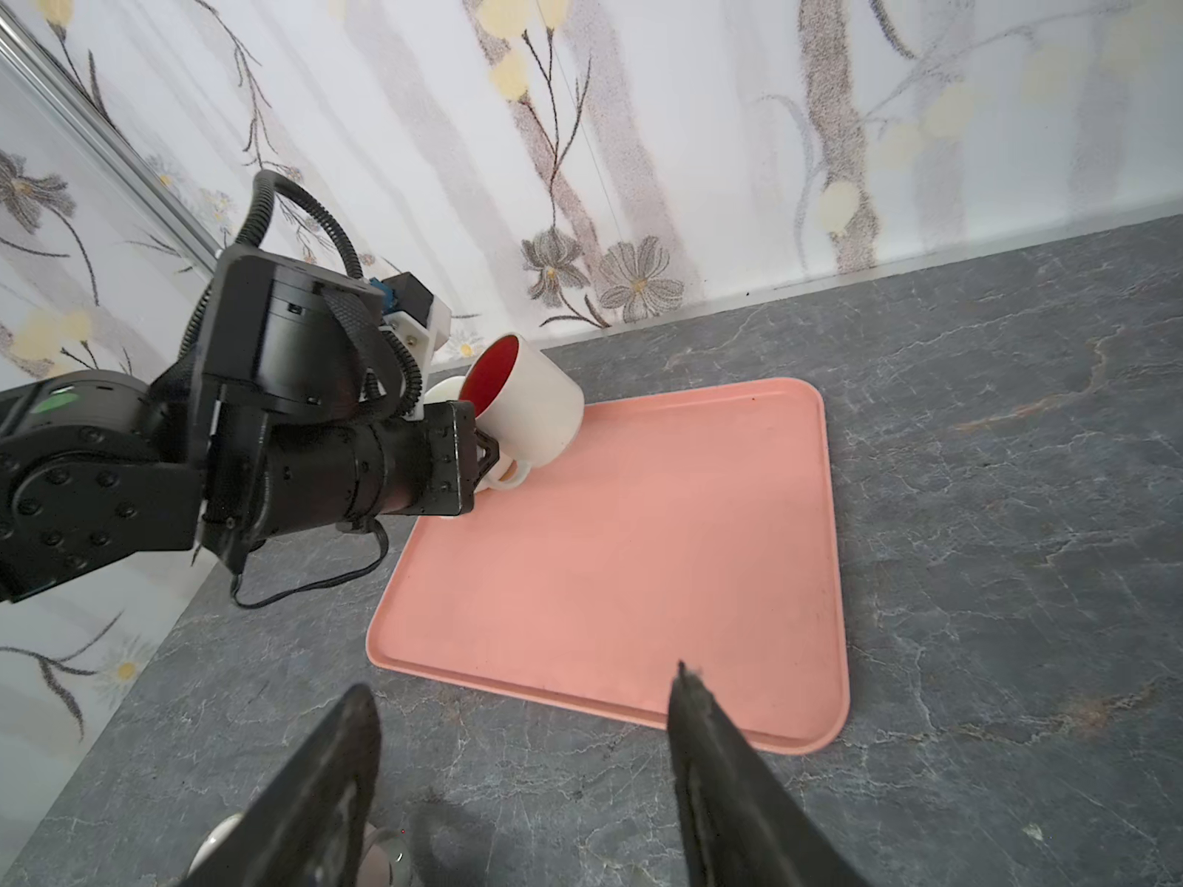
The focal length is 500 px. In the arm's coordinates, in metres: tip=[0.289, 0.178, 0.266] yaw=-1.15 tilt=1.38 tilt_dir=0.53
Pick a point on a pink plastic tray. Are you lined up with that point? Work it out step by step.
Pink plastic tray: at (656, 552)
Spot straight below the gripper: below the image
Gap right in the image ≈ -0.011 m
Gap up in the image ≈ 0.199 m
Image right, in the arm's axes = (cos(yaw), sin(yaw)) = (cos(-1.15), sin(-1.15)) = (0.408, -0.913)
Image up, in the arm's axes = (-sin(yaw), cos(yaw)) = (0.913, 0.408)
Move = gap right * image right + gap up * image up = -0.011 * (0.408, -0.913) + 0.199 * (0.913, 0.408) = (0.177, 0.091) m
New position = tip + move = (0.289, 0.178) + (0.177, 0.091) = (0.466, 0.269) m
Distance to move = sqrt(0.177^2 + 0.091^2) = 0.199 m
Lined up (within 0.02 m)? 0.199 >= 0.02, so no
